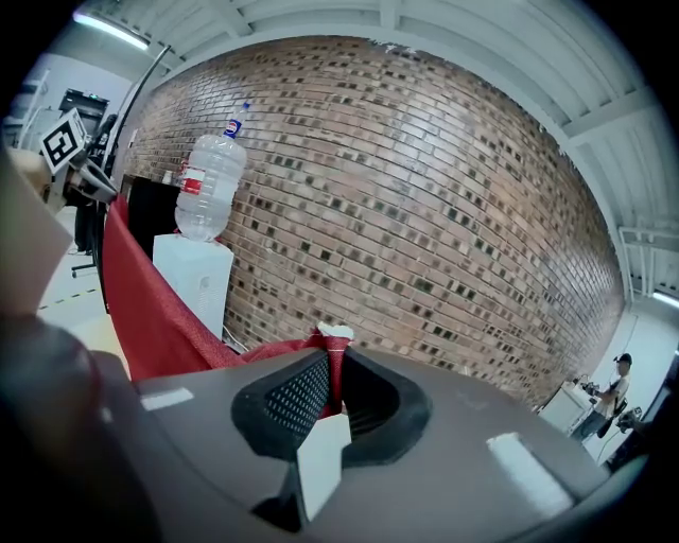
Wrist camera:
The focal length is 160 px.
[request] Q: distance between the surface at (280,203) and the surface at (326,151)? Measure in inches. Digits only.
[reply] 13.3
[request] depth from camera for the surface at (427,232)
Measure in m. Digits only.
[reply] 0.668
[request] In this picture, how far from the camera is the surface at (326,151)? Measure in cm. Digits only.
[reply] 67.0
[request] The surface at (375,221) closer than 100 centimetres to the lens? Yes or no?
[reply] yes
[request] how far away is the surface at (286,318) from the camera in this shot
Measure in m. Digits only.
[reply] 0.867
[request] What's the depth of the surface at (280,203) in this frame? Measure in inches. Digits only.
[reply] 29.6
